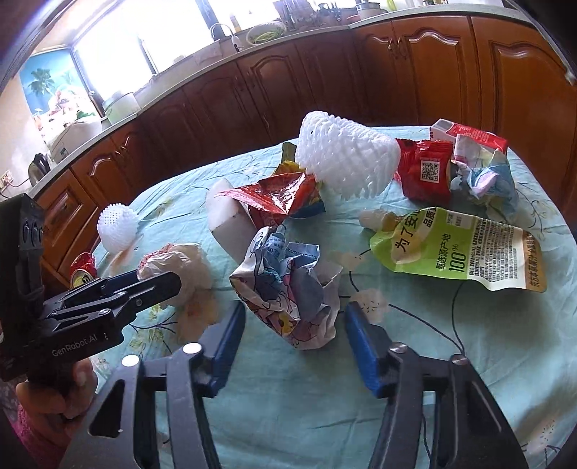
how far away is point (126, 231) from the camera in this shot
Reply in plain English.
It's roughly 29.5cm from the lens.
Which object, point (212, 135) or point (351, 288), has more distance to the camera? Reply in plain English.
That would be point (212, 135).
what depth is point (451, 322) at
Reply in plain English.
It's roughly 10.3cm from the lens.
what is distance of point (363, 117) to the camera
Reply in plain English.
Roughly 125.4cm from the viewpoint.
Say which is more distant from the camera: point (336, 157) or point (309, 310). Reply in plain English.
Point (336, 157), I'd say.
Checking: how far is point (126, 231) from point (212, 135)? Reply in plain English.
That's roughly 116.6cm.
